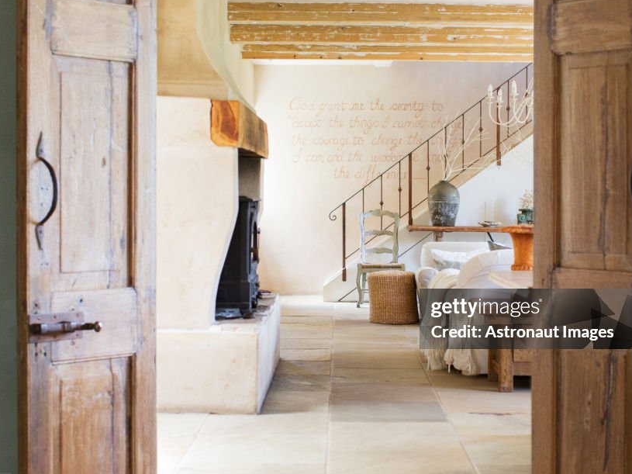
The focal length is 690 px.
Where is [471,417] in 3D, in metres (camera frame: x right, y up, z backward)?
(0.90, -1.05, -3.97)

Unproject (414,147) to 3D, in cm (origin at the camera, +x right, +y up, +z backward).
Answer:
(132, 120, -916)

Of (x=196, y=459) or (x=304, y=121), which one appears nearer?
(x=196, y=459)

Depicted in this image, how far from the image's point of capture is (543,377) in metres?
2.09

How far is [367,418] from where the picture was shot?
396 centimetres

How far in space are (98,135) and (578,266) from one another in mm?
1459

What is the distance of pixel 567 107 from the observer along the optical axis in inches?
80.3

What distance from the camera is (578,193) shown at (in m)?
2.03

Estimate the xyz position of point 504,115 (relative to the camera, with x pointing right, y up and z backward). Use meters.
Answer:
(2.56, 1.65, -9.25)

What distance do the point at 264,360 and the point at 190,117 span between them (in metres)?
1.53

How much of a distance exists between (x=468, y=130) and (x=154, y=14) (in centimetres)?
760

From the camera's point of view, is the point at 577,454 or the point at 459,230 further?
the point at 459,230

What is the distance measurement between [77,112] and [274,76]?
747 cm

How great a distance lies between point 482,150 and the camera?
926 centimetres

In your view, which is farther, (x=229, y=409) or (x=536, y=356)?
(x=229, y=409)

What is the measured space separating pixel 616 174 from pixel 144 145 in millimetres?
1387

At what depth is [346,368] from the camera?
513 cm

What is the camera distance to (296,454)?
133 inches

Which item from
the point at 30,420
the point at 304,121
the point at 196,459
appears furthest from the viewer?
the point at 304,121

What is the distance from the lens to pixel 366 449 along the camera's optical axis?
3.45m

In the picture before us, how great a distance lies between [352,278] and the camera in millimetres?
8768

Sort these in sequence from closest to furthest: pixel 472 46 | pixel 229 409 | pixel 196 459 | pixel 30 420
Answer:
pixel 30 420
pixel 196 459
pixel 229 409
pixel 472 46

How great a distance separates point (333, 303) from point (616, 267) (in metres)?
6.67
